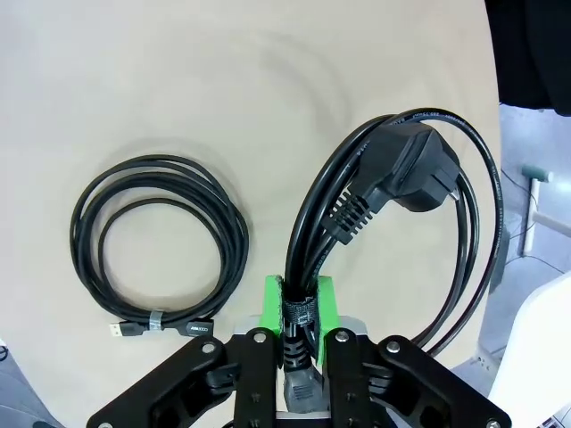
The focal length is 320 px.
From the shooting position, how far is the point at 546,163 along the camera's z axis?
134.8 cm

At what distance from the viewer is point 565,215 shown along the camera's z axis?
58.17 inches

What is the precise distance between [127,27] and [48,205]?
0.546 ft

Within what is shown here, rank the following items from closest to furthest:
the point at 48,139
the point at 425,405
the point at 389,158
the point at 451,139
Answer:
the point at 425,405
the point at 389,158
the point at 48,139
the point at 451,139

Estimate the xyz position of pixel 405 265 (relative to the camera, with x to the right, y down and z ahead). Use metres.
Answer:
(0.116, 0.042, 0.305)

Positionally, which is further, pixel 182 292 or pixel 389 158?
pixel 182 292

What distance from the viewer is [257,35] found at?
22.2 centimetres

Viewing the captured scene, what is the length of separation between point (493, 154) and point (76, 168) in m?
0.397

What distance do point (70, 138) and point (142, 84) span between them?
77mm

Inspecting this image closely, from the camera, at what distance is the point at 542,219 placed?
4.391 ft

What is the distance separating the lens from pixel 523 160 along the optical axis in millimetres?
1314

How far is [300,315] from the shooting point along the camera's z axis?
0.142m

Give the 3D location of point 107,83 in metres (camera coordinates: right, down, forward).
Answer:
(-0.144, -0.111, 0.213)

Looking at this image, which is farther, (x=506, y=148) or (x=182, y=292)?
(x=506, y=148)

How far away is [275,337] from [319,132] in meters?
0.188

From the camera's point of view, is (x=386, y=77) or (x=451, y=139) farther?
(x=451, y=139)

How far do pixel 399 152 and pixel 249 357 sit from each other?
0.095 meters

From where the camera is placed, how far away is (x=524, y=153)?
1304mm

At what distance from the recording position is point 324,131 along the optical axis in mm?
254

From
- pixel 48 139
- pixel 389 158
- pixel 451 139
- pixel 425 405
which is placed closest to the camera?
pixel 425 405

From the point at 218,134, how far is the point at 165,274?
12.9 cm

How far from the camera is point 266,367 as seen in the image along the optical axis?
0.089 m

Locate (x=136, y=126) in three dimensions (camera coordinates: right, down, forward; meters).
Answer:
(-0.119, -0.076, 0.228)
